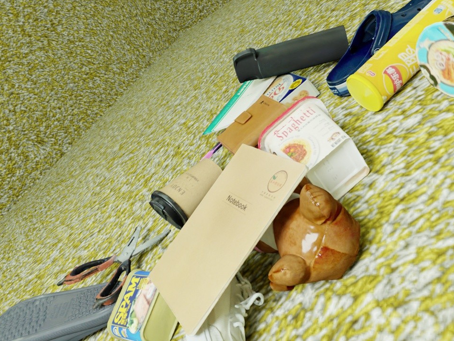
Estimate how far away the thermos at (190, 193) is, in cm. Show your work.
Edge pixels: (210, 158), (165, 219)
Actual size parallel to the image plane ≈ 14.2 cm
Size in pixels = √((210 − 165)² + (219 − 158)²) = 76 px
Focal length ≈ 440 px
Distance = focal length × actual size / size in pixels = 440 × 14.2 / 76 = 82.2 cm
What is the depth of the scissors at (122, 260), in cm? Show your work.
Edge pixels: (57, 284), (170, 229)
Actual size parallel to the image plane ≈ 22.8 cm
Size in pixels = √((170 − 57)² + (284 − 229)²) = 126 px
Distance = focal length × actual size / size in pixels = 440 × 22.8 / 126 = 79.6 cm
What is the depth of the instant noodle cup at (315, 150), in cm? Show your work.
Edge pixels: (282, 114), (349, 190)
Actual size parallel to the image plane ≈ 14.3 cm
Size in pixels = √((349 − 282)² + (190 − 114)²) = 101 px
Distance = focal length × actual size / size in pixels = 440 × 14.3 / 101 = 62.3 cm
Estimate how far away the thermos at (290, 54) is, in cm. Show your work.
Edge pixels: (234, 69), (347, 40)
Actual size parallel to the image plane ≈ 24.6 cm
Size in pixels = √((347 − 234)² + (69 − 40)²) = 117 px
Distance = focal length × actual size / size in pixels = 440 × 24.6 / 117 = 92.5 cm
